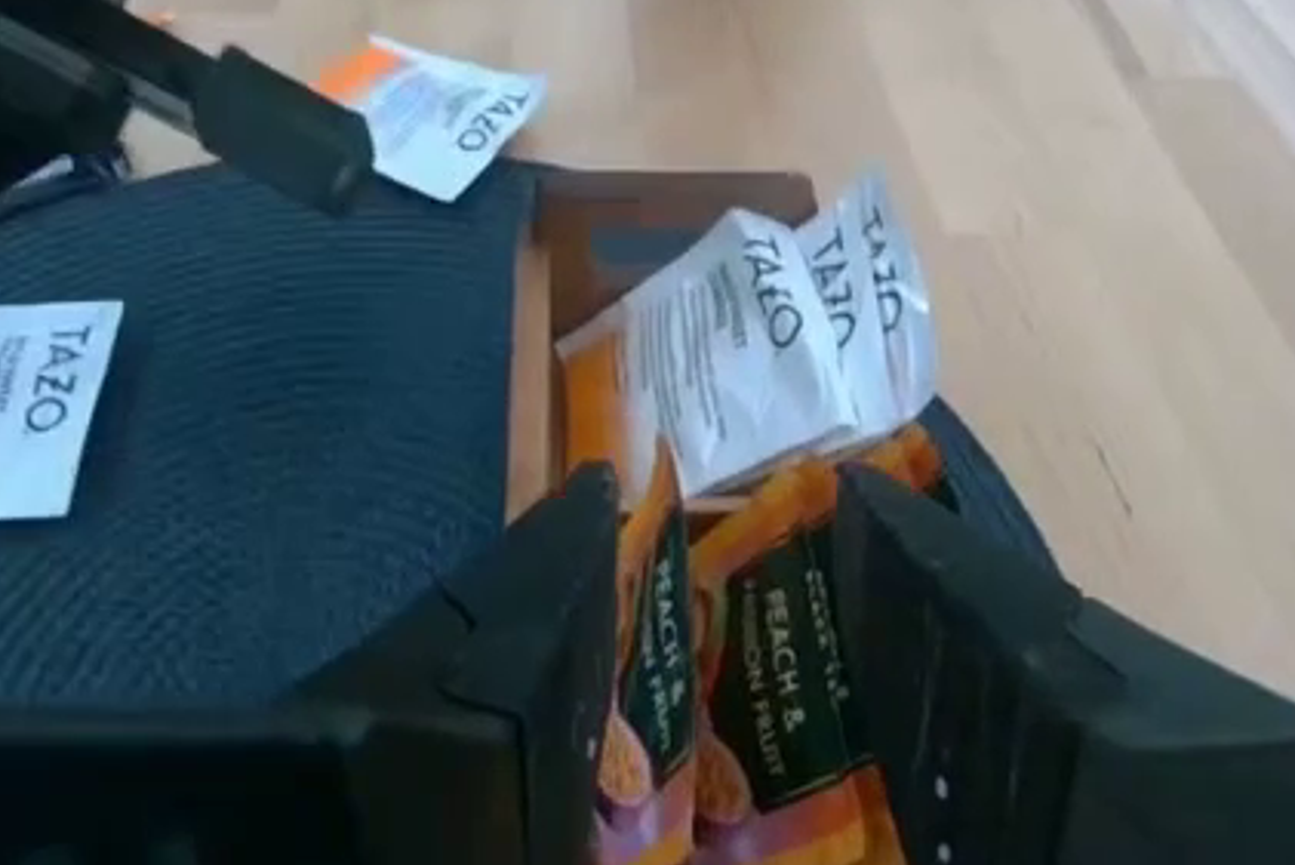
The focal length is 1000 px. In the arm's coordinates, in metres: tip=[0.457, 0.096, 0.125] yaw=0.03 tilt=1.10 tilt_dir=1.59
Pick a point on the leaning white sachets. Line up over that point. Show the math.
Leaning white sachets: pixel (767, 337)
Where the gripper would land: (701, 794)
Error right in the image ≈ 0.018 m
Error up in the image ≈ 0.097 m
Image right, in the arm's axes = (cos(yaw), sin(yaw)) = (cos(0.03), sin(0.03)) = (1.000, 0.030)
Image up, in the arm's axes = (-sin(yaw), cos(yaw)) = (-0.030, 1.000)
Move = error right × image right + error up × image up = 0.018 × (1.000, 0.030) + 0.097 × (-0.030, 1.000) = (0.015, 0.098) m
New position = tip + move = (0.457, 0.096) + (0.015, 0.098) = (0.472, 0.194) m
Distance to move = √(0.015² + 0.098²) = 0.099 m
Lined up before the move (within 0.02 m)? 0.099 ≥ 0.02, so no
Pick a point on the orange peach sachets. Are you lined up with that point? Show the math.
Orange peach sachets: pixel (730, 703)
Where the gripper would land: (701, 794)
Error right in the image ≈ 0.005 m
Error up in the image ≈ 0.015 m
Image right, in the arm's axes = (cos(yaw), sin(yaw)) = (cos(0.03), sin(0.03)) = (1.000, 0.030)
Image up, in the arm's axes = (-sin(yaw), cos(yaw)) = (-0.030, 1.000)
Move = error right × image right + error up × image up = 0.005 × (1.000, 0.030) + 0.015 × (-0.030, 1.000) = (0.005, 0.015) m
New position = tip + move = (0.457, 0.096) + (0.005, 0.015) = (0.462, 0.111) m
Distance to move = √(0.005² + 0.015²) = 0.016 m
Lined up (within 0.02 m)? 0.016 < 0.02, so yes
